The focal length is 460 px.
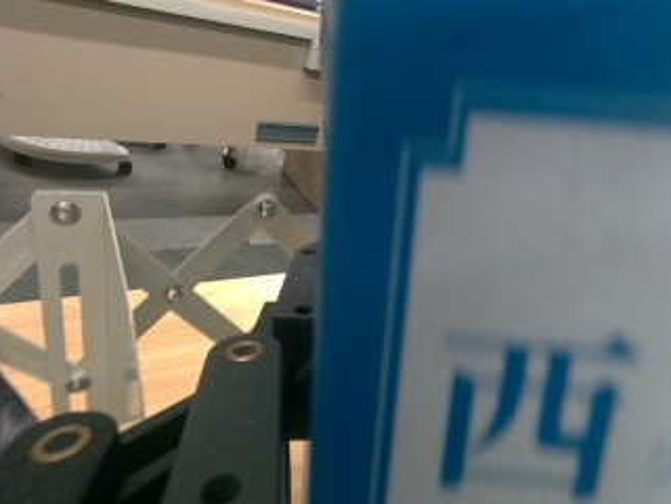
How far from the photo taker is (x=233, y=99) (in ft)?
4.60

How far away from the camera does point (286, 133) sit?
5.087 feet

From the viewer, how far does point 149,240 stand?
1505 mm

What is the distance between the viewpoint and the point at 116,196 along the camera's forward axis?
169.7 cm

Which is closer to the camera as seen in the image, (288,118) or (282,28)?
(282,28)

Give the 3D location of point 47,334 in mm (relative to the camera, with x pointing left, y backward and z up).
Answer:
(119, -194, -34)

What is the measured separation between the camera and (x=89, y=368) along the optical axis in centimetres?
21.3

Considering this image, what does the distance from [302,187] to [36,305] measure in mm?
1767

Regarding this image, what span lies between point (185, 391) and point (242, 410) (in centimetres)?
24.9

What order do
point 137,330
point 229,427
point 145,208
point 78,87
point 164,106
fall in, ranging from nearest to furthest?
point 229,427, point 137,330, point 78,87, point 164,106, point 145,208

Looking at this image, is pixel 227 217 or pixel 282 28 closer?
pixel 282 28

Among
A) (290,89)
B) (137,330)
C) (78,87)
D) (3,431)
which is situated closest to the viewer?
(3,431)

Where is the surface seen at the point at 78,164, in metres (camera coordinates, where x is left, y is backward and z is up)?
(1.006, -1.834, 0.342)

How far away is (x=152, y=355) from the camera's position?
313 millimetres

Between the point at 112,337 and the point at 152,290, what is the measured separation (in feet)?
0.08

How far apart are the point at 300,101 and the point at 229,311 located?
1261 mm

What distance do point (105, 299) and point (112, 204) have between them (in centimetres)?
160.9

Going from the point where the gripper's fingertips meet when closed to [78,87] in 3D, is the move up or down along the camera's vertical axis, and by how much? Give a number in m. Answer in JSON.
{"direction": "up", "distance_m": 0.432}

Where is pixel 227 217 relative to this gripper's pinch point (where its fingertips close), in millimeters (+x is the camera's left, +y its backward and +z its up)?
(419, -1626, 138)

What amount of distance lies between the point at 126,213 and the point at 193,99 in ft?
1.68

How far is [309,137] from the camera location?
63.02 inches

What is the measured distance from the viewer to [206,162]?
84.16 inches

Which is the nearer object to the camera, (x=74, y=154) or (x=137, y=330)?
(x=137, y=330)

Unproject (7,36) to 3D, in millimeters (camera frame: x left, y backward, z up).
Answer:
(754, -1083, 496)

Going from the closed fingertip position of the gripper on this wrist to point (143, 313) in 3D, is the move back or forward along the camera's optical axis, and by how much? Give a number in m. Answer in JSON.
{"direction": "forward", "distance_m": 0.104}

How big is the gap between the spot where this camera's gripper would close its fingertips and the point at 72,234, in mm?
132

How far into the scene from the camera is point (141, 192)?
69.20 inches
